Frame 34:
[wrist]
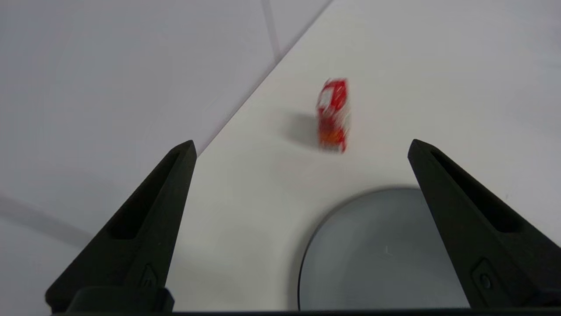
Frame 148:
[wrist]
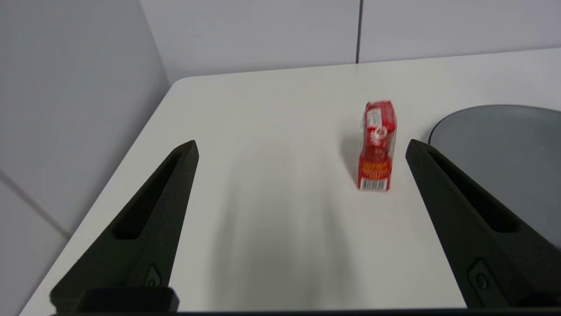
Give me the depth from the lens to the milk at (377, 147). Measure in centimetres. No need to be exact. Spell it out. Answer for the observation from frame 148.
Twenty-seven centimetres.

